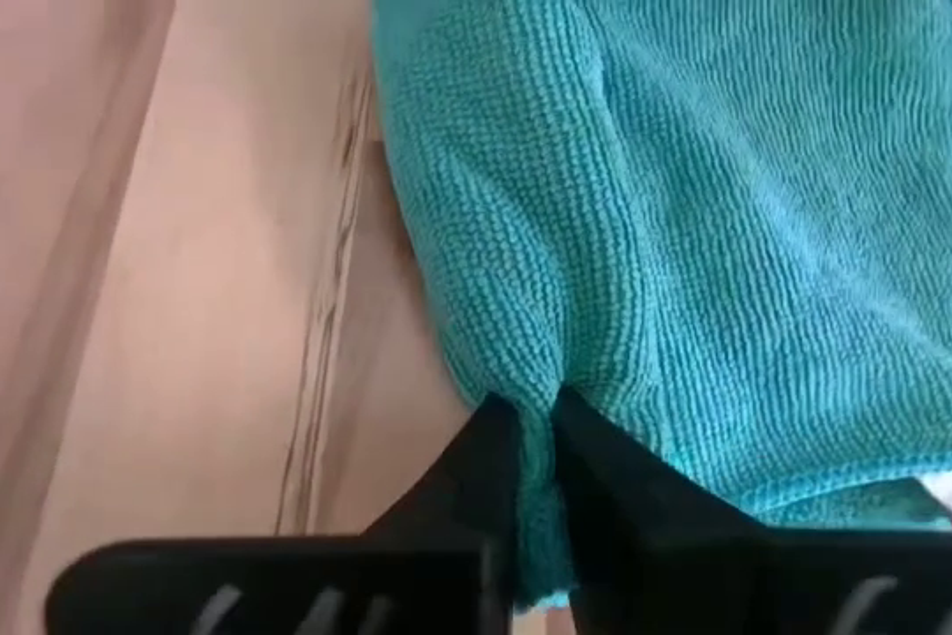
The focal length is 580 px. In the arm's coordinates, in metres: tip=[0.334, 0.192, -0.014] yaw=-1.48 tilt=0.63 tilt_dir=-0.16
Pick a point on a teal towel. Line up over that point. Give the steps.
Teal towel: at (684, 170)
Going straight down, the gripper lands at: (532, 417)
Gap right in the image ≈ 0.032 m
Gap up in the image ≈ 0.051 m
Image right, in the arm's axes = (cos(yaw), sin(yaw)) = (cos(-1.48), sin(-1.48)) = (0.091, -0.996)
Image up, in the arm's axes = (-sin(yaw), cos(yaw)) = (0.996, 0.091)
Move = gap right × image right + gap up × image up = 0.032 × (0.091, -0.996) + 0.051 × (0.996, 0.091) = (0.054, -0.027) m
New position = tip + move = (0.334, 0.192) + (0.054, -0.027) = (0.388, 0.165) m
Length of the move = √(0.054² + (-0.027)²) = 0.060 m
Already lined up (within 0.02 m)? 0.060 ≥ 0.02, so no
